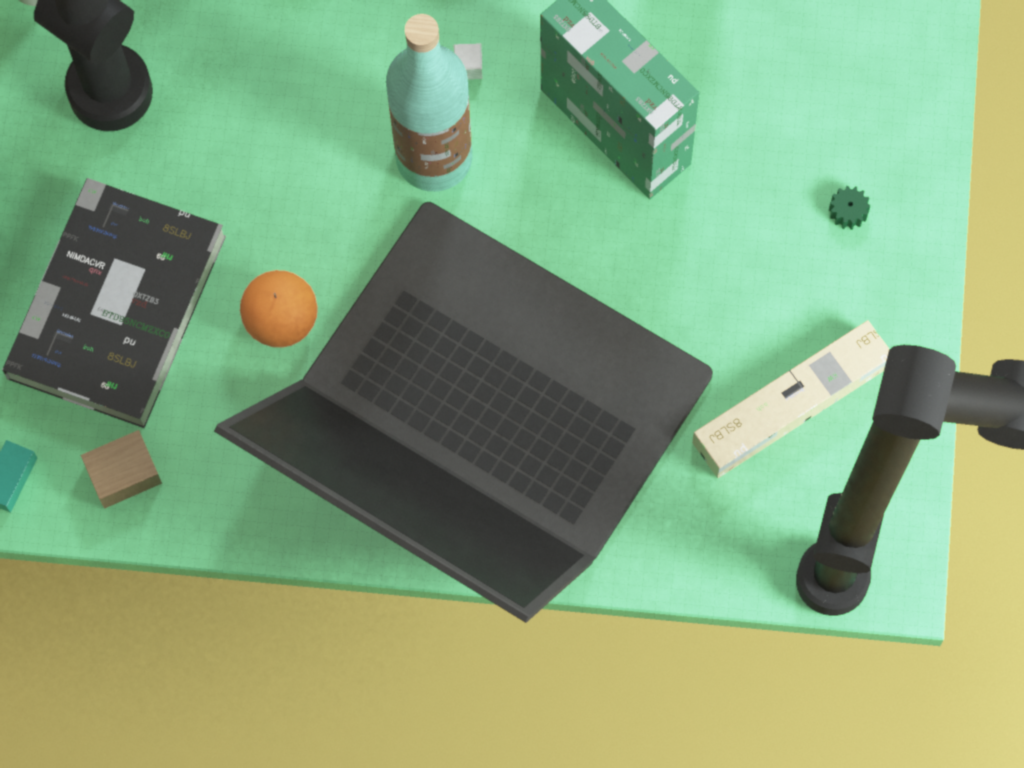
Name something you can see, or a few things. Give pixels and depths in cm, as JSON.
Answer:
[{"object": "box", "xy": [791, 399], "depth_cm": 290.6}, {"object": "bottle", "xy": [429, 110], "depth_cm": 282.9}]

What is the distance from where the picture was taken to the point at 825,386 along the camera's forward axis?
2910 mm

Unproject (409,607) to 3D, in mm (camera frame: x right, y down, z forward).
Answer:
(-126, 275, 3782)

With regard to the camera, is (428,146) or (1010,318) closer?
(428,146)

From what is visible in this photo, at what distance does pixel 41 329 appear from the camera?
2.942m

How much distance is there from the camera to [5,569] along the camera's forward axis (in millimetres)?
3803

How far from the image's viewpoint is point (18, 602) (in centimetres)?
379.0

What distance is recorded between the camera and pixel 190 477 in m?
2.928

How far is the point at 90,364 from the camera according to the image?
2931 millimetres

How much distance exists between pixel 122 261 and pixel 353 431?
0.289 metres

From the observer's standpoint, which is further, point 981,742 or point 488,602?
point 981,742

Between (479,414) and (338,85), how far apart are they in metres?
0.374

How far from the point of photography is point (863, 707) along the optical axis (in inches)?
147.11

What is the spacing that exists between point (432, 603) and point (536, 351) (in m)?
0.895

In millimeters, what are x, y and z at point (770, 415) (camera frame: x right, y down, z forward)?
(244, 30, 2902)

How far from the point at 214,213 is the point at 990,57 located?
4.489 ft

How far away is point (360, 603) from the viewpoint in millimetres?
3784
